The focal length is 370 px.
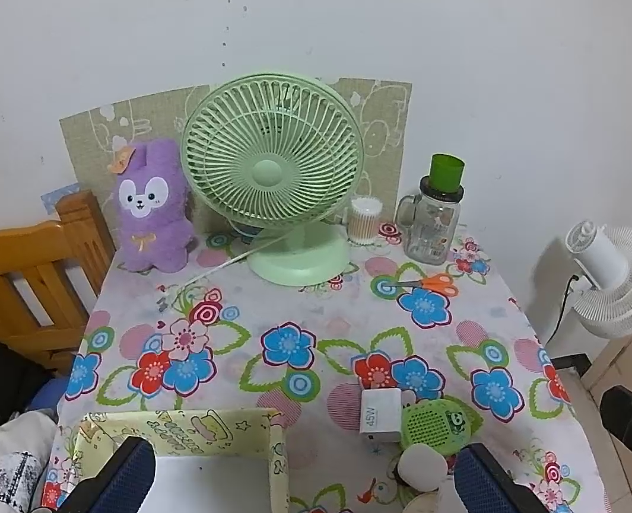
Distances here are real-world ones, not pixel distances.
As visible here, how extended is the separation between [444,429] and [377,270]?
298 millimetres

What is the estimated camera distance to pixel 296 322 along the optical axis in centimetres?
50.7

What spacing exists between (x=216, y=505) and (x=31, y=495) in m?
0.42

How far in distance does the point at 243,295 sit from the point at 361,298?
0.18 meters

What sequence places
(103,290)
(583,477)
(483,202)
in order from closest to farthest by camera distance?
(583,477) → (103,290) → (483,202)

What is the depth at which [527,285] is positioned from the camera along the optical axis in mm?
908

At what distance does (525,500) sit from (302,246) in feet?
1.82

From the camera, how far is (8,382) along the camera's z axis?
24.58 inches

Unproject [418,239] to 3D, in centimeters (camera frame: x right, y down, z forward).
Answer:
(17.3, -3.3, 60.3)

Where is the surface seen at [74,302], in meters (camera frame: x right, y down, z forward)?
(-0.544, 0.077, 0.691)

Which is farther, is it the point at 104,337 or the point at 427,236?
the point at 427,236

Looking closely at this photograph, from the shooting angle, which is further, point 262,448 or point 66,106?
point 66,106

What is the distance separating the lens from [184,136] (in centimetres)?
40.4

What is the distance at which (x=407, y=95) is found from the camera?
1.905 feet

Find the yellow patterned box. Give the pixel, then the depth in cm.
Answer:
(192, 498), 29.8 cm

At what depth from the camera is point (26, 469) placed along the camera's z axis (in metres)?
0.40

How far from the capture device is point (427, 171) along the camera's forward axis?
0.68 meters

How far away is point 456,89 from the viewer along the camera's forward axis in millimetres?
578
